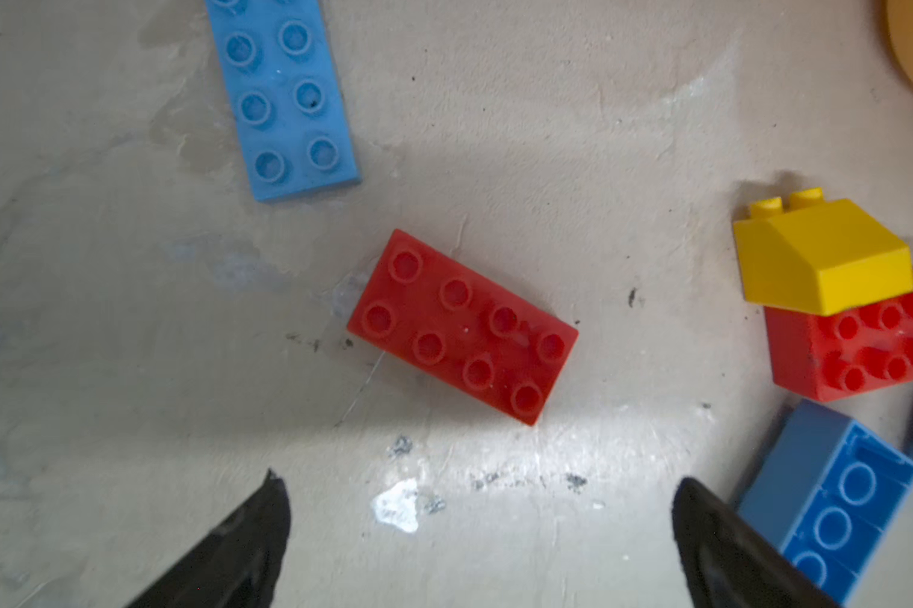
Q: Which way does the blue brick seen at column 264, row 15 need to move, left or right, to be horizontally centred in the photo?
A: Right.
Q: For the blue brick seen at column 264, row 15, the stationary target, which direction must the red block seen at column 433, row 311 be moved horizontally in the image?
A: Left.
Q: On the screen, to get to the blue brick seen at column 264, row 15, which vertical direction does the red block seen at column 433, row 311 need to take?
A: Up.
